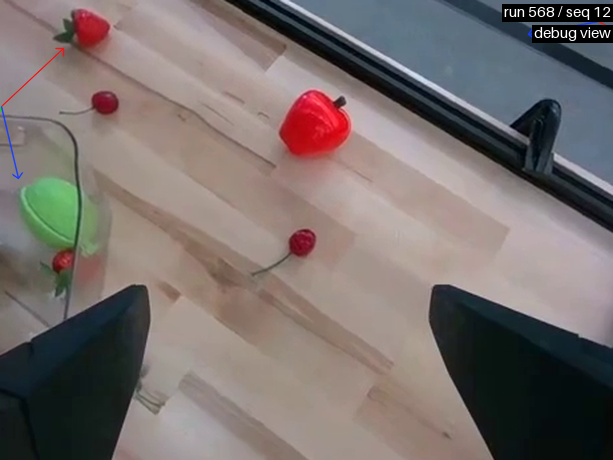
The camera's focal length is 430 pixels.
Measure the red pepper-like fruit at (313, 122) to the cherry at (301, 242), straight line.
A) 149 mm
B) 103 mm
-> B) 103 mm
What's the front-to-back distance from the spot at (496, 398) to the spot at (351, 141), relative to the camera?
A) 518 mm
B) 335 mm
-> B) 335 mm
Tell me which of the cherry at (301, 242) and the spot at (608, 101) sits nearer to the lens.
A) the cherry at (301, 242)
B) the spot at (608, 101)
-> A) the cherry at (301, 242)
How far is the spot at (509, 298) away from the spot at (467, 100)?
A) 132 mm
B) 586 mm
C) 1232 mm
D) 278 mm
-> C) 1232 mm
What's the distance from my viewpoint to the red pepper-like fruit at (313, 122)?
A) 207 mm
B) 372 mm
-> B) 372 mm
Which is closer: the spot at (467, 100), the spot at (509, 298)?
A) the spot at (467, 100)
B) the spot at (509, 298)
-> B) the spot at (509, 298)
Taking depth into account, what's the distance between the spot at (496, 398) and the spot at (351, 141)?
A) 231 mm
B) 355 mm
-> B) 355 mm
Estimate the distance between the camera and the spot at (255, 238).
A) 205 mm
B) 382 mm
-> B) 382 mm
